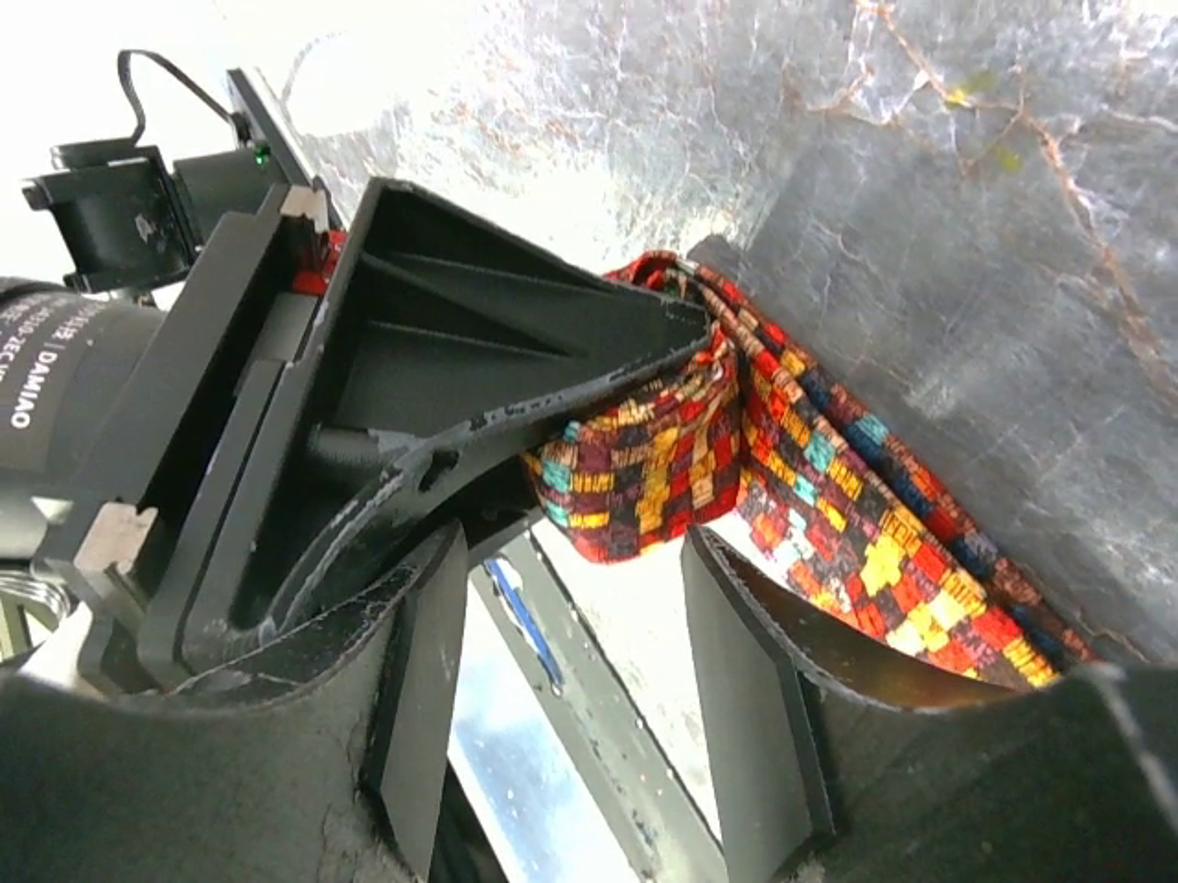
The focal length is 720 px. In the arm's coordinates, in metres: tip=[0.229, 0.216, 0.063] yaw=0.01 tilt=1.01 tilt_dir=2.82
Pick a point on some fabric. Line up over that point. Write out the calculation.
Fabric: pixel (746, 431)
Going straight down, the gripper lands at: (639, 514)
Gap right in the picture ≈ -0.002 m
Gap up in the picture ≈ 0.010 m
Picture right, in the arm's axes = (cos(yaw), sin(yaw)) = (cos(0.01), sin(0.01)) = (1.000, 0.010)
Picture up, in the arm's axes = (-sin(yaw), cos(yaw)) = (-0.010, 1.000)
Move = gap right * picture right + gap up * picture up = -0.002 * (1.000, 0.010) + 0.010 * (-0.010, 1.000) = (-0.002, 0.010) m
Target = tip + move = (0.229, 0.216) + (-0.002, 0.010) = (0.227, 0.226) m
Length of the move = sqrt((-0.002)^2 + 0.010^2) = 0.010 m
Lined up already (within 0.02 m)? 0.010 < 0.02, so yes
